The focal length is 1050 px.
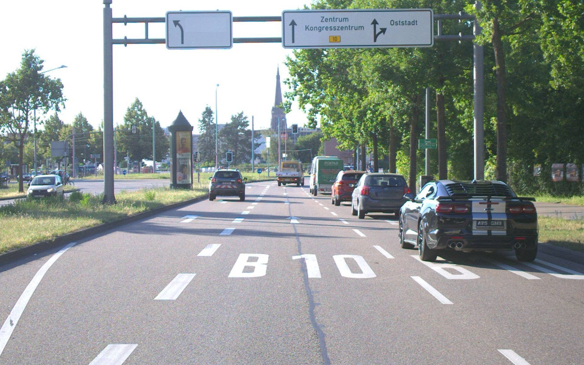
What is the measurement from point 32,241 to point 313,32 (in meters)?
18.5

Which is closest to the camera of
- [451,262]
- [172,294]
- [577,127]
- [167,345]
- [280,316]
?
[167,345]

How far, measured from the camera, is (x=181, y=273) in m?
14.9

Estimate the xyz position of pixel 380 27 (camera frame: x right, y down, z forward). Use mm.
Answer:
(2940, -5075, 34567)

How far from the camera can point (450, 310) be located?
1128 centimetres

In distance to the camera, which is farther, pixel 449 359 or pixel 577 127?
pixel 577 127

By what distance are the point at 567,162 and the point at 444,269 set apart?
3618 centimetres

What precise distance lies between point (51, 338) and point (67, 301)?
2664 millimetres

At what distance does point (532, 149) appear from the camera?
53.1 m

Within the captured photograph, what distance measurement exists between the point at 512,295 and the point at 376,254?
589 cm

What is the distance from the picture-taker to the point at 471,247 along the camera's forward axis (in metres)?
15.9

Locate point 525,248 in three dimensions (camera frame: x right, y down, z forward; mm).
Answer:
(3522, 991, 15778)

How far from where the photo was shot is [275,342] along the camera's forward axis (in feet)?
29.8

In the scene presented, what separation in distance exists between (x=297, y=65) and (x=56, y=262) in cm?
4328

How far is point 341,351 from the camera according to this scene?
8.71 m

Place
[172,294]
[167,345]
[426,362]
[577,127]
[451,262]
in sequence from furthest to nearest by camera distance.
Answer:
1. [577,127]
2. [451,262]
3. [172,294]
4. [167,345]
5. [426,362]

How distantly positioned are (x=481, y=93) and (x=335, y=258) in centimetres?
2430

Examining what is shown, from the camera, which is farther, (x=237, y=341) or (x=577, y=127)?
(x=577, y=127)

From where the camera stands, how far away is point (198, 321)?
10259mm

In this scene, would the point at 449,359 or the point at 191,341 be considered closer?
the point at 449,359

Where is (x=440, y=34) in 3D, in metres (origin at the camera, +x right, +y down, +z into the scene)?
(4.90, -4.86, 34.59)

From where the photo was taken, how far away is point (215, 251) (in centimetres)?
1864

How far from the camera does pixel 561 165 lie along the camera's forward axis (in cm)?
5125
